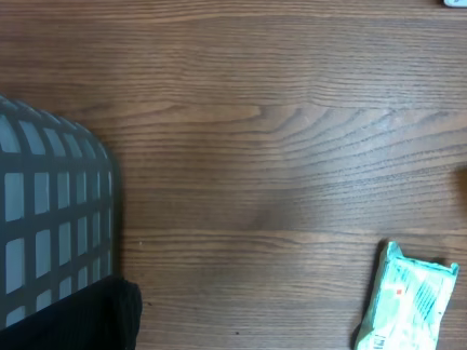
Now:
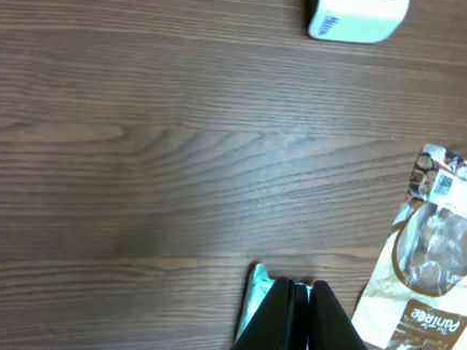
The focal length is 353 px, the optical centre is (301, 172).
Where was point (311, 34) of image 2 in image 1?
[446, 1]
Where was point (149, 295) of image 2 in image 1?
[285, 266]
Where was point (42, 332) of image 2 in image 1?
[196, 292]
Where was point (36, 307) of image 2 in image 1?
[190, 270]
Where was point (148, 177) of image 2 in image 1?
[283, 154]
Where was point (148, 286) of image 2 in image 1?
[284, 258]
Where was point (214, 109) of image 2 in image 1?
[344, 86]
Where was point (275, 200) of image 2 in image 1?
[405, 178]
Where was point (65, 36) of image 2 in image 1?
[210, 24]
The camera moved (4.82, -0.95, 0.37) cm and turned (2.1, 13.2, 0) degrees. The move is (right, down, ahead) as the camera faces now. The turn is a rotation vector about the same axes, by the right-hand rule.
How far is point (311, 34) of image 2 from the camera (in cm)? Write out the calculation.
Same point in image 1: (446, 1)
Lens distortion: small
With the camera's turn undone = (446, 1) rotated by (-2.1, -13.2, 0) degrees = (356, 27)
Disparity in x = 356 - 311 = 45 px
Pixels from centre = 356 - 301 = 55 px
Depth = (focal length · move right - pixels from centre · move ahead) / disparity = (353 · 4.82 - 55 · 0.37) / 45 = (1701.46 - 20.35) / 45 = 1681.11 / 45 = 37.4 cm
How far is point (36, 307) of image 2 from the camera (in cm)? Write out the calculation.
Same point in image 1: (190, 270)
Lens distortion: too large to triangulate
Depth ≈ 30.5 cm
